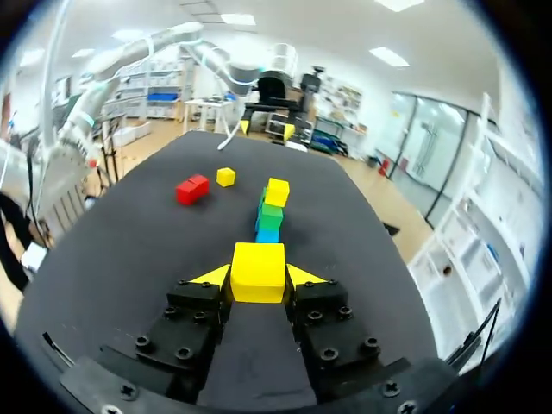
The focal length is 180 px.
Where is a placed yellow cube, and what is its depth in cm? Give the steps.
Position in the image: (279, 187)
Opposite edges: (274, 206), (280, 180)
Span in pixels = √((280 − 274)² + (206 − 180)²) = 27 px
Actual span ≈ 3.9 cm
Distance = focal length × actual span / span in pixels = 180 × 3.9 / 27 = 26.0 cm
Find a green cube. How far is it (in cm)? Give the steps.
Position in the image: (271, 216)
Opposite edges: (259, 216), (283, 216)
Span in pixels = 283 − 259 = 24 px
Actual span ≈ 3.4 cm
Distance = focal length × actual span / span in pixels = 180 × 3.4 / 24 = 25.5 cm
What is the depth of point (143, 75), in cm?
308.8
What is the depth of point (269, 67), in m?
0.41
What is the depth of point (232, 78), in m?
0.50
